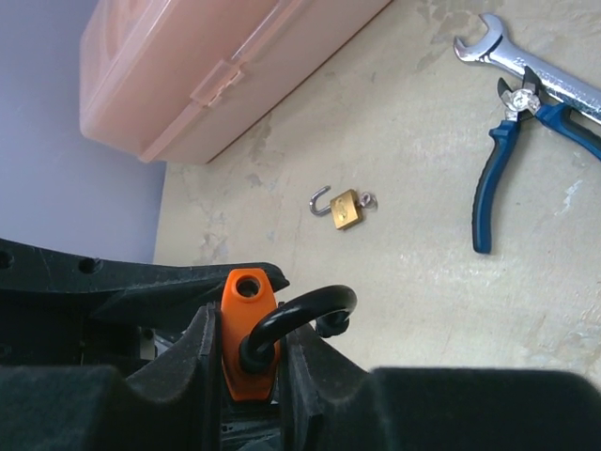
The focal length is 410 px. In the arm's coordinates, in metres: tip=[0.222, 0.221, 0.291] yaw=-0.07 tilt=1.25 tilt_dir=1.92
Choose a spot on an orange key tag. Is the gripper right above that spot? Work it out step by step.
Orange key tag: at (247, 300)
Spot straight below the gripper: (529, 315)
Gap right in the image ≈ 0.014 m, ignoring height (the point only appears left of the landing spot because of the viewpoint)
Gap up in the image ≈ 0.000 m
Image right, in the arm's axes = (cos(yaw), sin(yaw)) = (cos(-0.07), sin(-0.07)) = (0.998, -0.070)
Image up, in the arm's axes = (-sin(yaw), cos(yaw)) = (0.070, 0.998)
Move = gap right * image right + gap up * image up = 0.014 * (0.998, -0.070) + 0.000 * (0.070, 0.998) = (0.014, -0.001) m
Goal = tip + move = (0.222, 0.221) + (0.014, -0.001) = (0.236, 0.220) m
Length of the move = sqrt(0.014^2 + (-0.001)^2) = 0.014 m
Lined up (within 0.02 m)? 0.014 < 0.02, so yes
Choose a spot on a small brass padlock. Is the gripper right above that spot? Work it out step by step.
Small brass padlock: at (346, 206)
Spot straight below the gripper: (529, 315)
Gap right in the image ≈ -0.157 m
Gap up in the image ≈ 0.122 m
Image right, in the arm's axes = (cos(yaw), sin(yaw)) = (cos(-0.07), sin(-0.07)) = (0.998, -0.070)
Image up, in the arm's axes = (-sin(yaw), cos(yaw)) = (0.070, 0.998)
Move = gap right * image right + gap up * image up = -0.157 * (0.998, -0.070) + 0.122 * (0.070, 0.998) = (-0.148, 0.133) m
Goal = tip + move = (0.222, 0.221) + (-0.148, 0.133) = (0.074, 0.354) m
Length of the move = sqrt((-0.148)^2 + 0.133^2) = 0.199 m
Lined up (within 0.02 m)? 0.199 >= 0.02, so no
